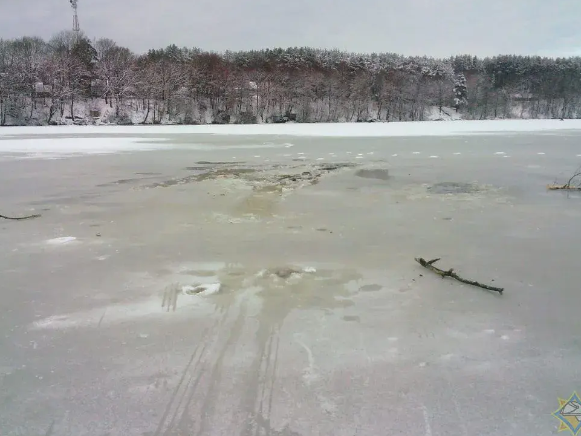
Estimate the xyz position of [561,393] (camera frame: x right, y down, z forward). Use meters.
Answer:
(1.30, 0.84, 1.98)

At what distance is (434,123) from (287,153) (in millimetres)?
31521

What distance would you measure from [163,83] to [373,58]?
44051 mm

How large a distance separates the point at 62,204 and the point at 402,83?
61821 mm

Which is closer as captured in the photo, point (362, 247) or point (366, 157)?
point (362, 247)

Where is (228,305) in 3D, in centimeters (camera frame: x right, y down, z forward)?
(-43, 60, 285)

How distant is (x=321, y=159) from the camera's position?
1132cm

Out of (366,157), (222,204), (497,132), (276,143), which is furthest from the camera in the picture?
(497,132)

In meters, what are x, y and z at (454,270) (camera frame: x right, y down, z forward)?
(1.40, 0.45, 3.53)

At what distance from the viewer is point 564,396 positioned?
197cm

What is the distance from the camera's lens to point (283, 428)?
175 centimetres

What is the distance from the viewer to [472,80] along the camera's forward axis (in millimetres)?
69690

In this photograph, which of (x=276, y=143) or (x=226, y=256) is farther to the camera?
(x=276, y=143)

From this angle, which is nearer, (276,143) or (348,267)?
(348,267)

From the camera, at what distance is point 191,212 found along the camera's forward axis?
5498 millimetres

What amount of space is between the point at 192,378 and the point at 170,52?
72704 mm

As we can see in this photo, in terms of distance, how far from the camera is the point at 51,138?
66.2 feet

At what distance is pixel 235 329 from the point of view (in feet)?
8.26

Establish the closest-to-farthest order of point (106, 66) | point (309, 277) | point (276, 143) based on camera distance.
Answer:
point (309, 277) < point (276, 143) < point (106, 66)

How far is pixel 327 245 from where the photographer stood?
4.16 metres

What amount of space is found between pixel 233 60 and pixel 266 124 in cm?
2962

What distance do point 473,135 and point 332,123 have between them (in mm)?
27553

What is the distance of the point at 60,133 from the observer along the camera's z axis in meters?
24.7
